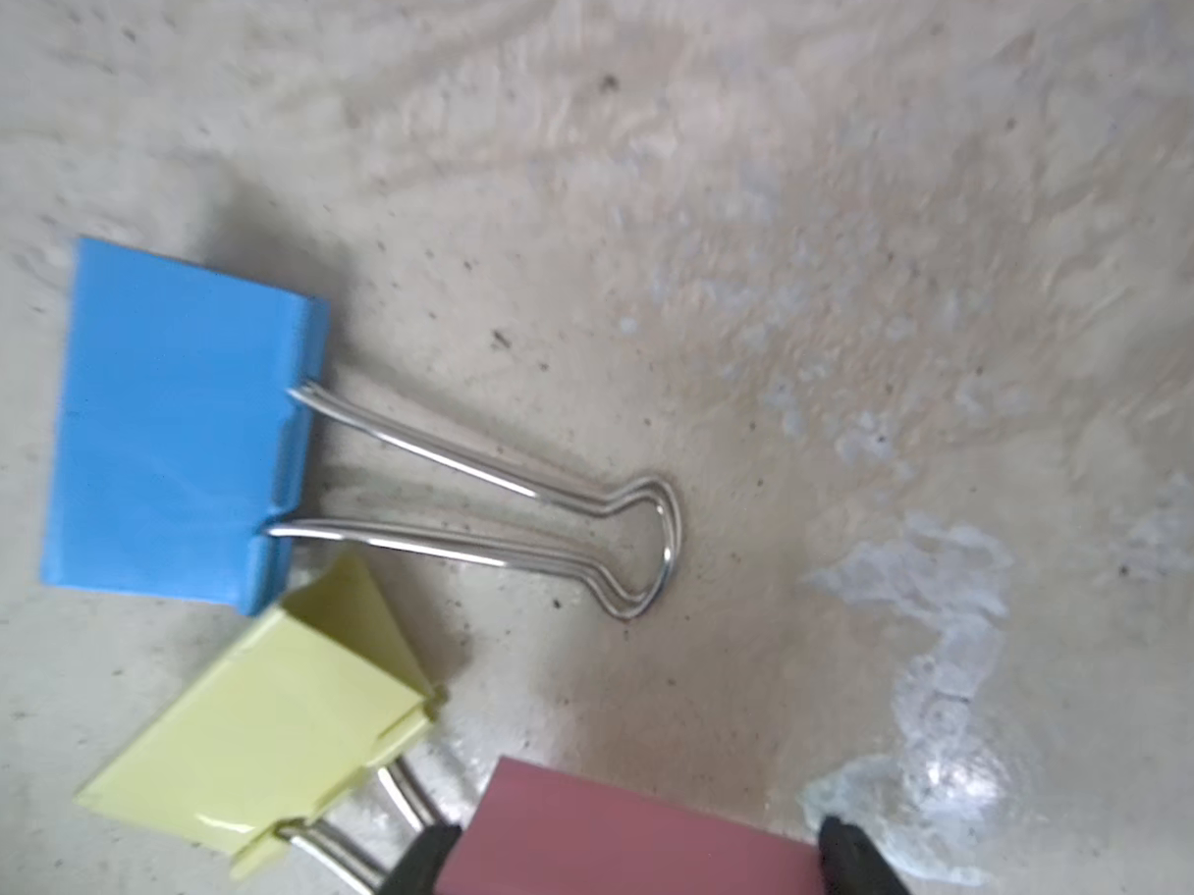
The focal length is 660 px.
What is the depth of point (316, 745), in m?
0.11
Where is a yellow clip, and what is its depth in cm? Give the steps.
Location: (309, 704)
Edges: (156, 829), (397, 628)
Size in the image = sqrt((397 - 156)^2 + (829 - 628)^2) = 314 px
Actual size ≈ 5.2 cm
Distance = focal length * actual size / size in the image = 660 * 5.2 / 314 = 10.9 cm
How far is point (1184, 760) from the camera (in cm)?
10.8
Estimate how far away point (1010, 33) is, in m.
0.10
